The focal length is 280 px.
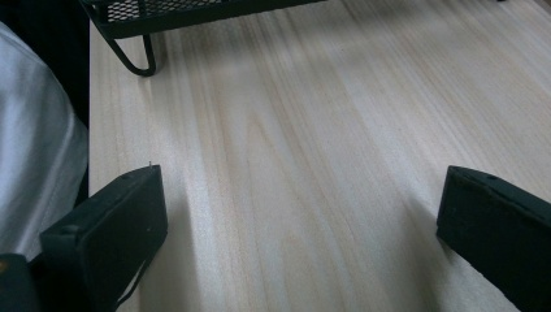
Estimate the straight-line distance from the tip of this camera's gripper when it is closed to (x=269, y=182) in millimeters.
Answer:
23

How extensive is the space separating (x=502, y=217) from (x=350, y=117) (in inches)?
3.41

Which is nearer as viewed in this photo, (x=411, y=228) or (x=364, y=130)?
(x=411, y=228)

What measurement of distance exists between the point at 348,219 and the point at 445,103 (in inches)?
3.29

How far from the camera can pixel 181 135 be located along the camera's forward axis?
145 mm

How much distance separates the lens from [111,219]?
64mm

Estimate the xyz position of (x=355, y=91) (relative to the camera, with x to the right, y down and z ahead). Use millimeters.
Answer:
(44, -35, 154)

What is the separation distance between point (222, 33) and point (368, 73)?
93 mm

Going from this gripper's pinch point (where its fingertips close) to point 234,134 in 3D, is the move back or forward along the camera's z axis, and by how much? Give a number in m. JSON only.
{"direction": "forward", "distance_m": 0.032}

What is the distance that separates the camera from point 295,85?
157 mm

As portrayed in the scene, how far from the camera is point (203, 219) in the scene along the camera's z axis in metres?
0.125

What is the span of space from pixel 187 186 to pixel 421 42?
15.7cm

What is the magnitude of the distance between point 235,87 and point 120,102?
6.4 cm

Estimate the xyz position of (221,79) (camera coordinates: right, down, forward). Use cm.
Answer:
(-3.0, -4.3, 16.0)

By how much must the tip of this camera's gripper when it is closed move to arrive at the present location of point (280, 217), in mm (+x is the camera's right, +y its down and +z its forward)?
(-7, 21, 12)

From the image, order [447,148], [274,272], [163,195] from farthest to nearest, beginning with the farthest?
[447,148] → [274,272] → [163,195]

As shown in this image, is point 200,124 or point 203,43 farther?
point 203,43

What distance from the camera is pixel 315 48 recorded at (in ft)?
0.553

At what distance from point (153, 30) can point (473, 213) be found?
5.80 inches

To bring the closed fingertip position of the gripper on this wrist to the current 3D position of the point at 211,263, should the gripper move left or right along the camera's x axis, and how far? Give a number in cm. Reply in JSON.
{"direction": "left", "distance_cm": 3.5}

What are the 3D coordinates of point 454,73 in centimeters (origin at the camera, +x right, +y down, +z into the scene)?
(10.0, -4.6, 15.7)

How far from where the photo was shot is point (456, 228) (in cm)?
8.4

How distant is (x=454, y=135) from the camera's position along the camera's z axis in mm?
139

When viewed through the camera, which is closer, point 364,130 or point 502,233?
point 502,233

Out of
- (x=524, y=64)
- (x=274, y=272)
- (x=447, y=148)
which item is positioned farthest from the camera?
(x=524, y=64)

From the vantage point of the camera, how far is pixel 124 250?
68 millimetres

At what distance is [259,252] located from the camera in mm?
118
